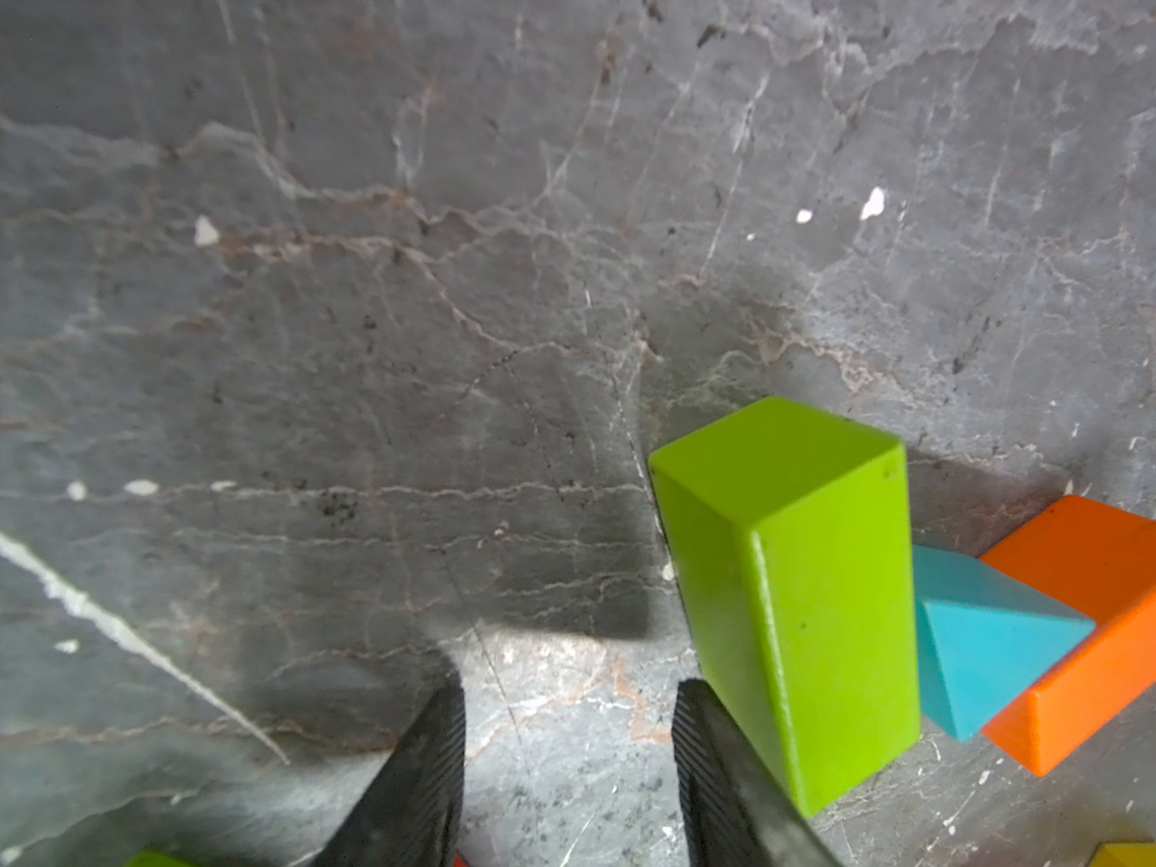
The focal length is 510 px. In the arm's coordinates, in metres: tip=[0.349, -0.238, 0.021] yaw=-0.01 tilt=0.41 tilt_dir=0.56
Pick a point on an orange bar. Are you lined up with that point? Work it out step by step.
Orange bar: pixel (1121, 566)
Going straight down, the gripper lands at: (560, 701)
Error right in the picture ≈ 0.124 m
Error up in the picture ≈ 0.018 m
Picture right, in the arm's axes = (cos(yaw), sin(yaw)) = (cos(-0.01), sin(-0.01)) = (1.000, -0.010)
Picture up, in the arm's axes = (-sin(yaw), cos(yaw)) = (0.010, 1.000)
Move = error right · picture right + error up · picture up = 0.124 · (1.000, -0.010) + 0.018 · (0.010, 1.000) = (0.124, 0.017) m
Target = tip + move = (0.349, -0.238) + (0.124, 0.017) = (0.473, -0.221) m
Length of the move = √(0.124² + 0.017²) = 0.125 m
Lined up (within 0.02 m)? 0.125 ≥ 0.02, so no
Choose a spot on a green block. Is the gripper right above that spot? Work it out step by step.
Green block: pixel (779, 487)
Going straight down, the gripper lands at: (560, 701)
Error right in the picture ≈ 0.024 m
Error up in the picture ≈ 0.048 m
Picture right, in the arm's axes = (cos(yaw), sin(yaw)) = (cos(-0.01), sin(-0.01)) = (1.000, -0.010)
Picture up, in the arm's axes = (-sin(yaw), cos(yaw)) = (0.010, 1.000)
Move = error right · picture right + error up · picture up = 0.024 · (1.000, -0.010) + 0.048 · (0.010, 1.000) = (0.024, 0.048) m
Target = tip + move = (0.349, -0.238) + (0.024, 0.048) = (0.373, -0.190) m
Length of the move = √(0.024² + 0.048²) = 0.054 m
Lined up (within 0.02 m)? 0.054 ≥ 0.02, so no
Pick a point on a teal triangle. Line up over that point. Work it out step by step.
Teal triangle: pixel (995, 632)
Going straight down, the gripper lands at: (560, 701)
Error right in the picture ≈ 0.072 m
Error up in the picture ≈ 0.018 m
Picture right, in the arm's axes = (cos(yaw), sin(yaw)) = (cos(-0.01), sin(-0.01)) = (1.000, -0.010)
Picture up, in the arm's axes = (-sin(yaw), cos(yaw)) = (0.010, 1.000)
Move = error right · picture right + error up · picture up = 0.072 · (1.000, -0.010) + 0.018 · (0.010, 1.000) = (0.072, 0.017) m
Target = tip + move = (0.349, -0.238) + (0.072, 0.017) = (0.421, -0.221) m
Length of the move = √(0.072² + 0.017²) = 0.074 m
Already lined up (within 0.02 m)? 0.074 ≥ 0.02, so no
